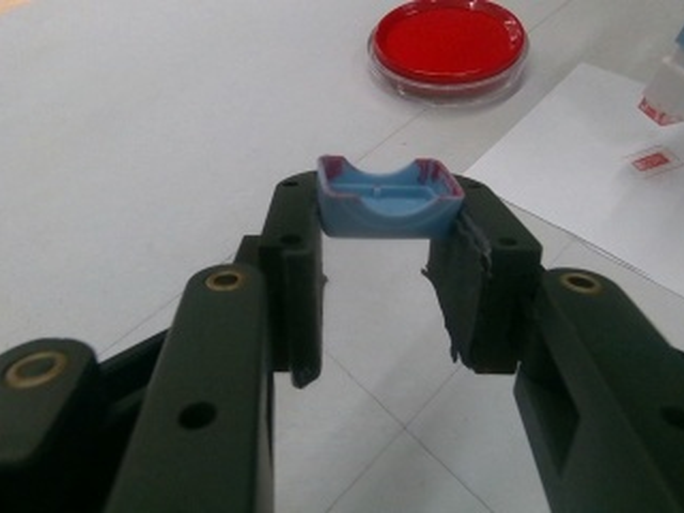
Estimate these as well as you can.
Between the spot at pixel [398, 426] and the spot at pixel [678, 118], the greater distance from the camera belongs to the spot at pixel [678, 118].
Comparing the spot at pixel [565, 206] and the spot at pixel [571, 355], the more distant object is the spot at pixel [565, 206].
The z-distance from the camera to the spot at pixel [614, 30] is 24.9 cm.
The z-distance from the camera to the spot at pixel [499, 54] is 22.6 cm.
Between the spot at pixel [398, 426] and the spot at pixel [614, 30], the distance is 24.4 cm.
From where the picture was taken, the spot at pixel [467, 439] is about 13.6 cm away.
